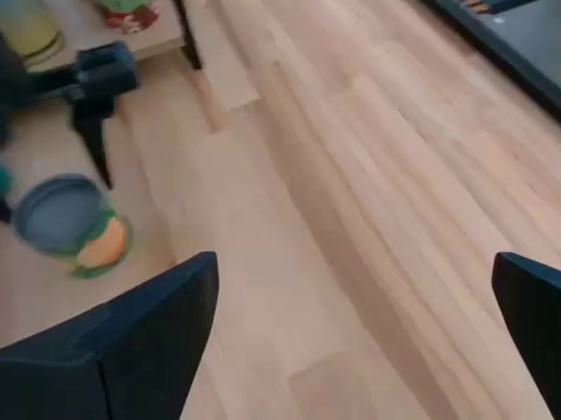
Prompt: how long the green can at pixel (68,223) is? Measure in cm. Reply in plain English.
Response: End to end, the green can at pixel (68,223) spans about 8.2cm.

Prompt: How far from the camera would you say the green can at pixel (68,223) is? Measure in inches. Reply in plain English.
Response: The distance from the camera to the green can at pixel (68,223) is 11.5in.

